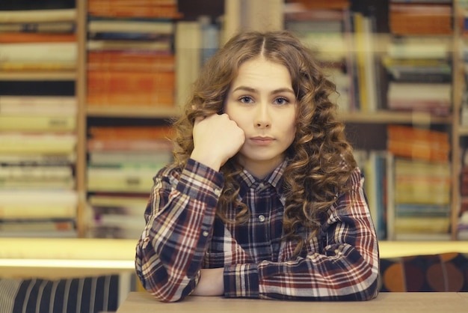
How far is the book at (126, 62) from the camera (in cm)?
243.9
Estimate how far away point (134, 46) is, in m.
2.436
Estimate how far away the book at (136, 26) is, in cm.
242.8
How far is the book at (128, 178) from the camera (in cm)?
248.0
